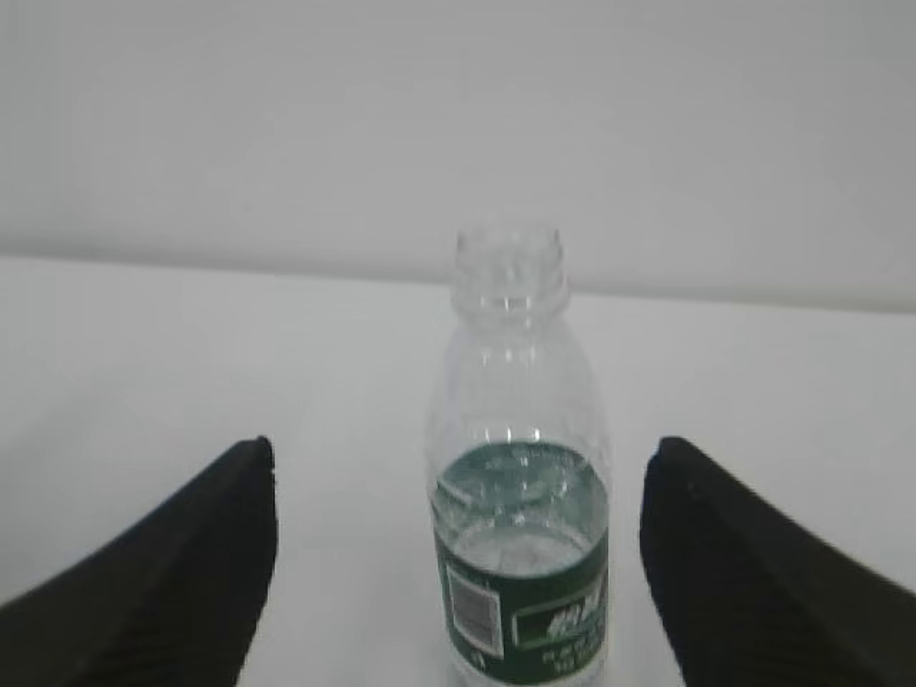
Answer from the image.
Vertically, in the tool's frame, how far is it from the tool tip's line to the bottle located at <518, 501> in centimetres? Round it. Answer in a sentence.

Moving 6 cm down aligns it.

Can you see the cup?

no

